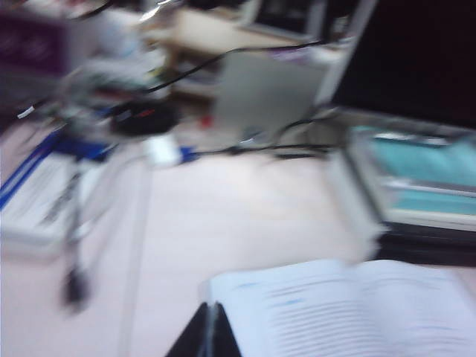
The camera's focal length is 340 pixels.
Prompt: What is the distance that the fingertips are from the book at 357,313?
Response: ~34.4 centimeters

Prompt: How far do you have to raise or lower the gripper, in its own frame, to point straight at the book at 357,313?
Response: 24.3 centimeters down

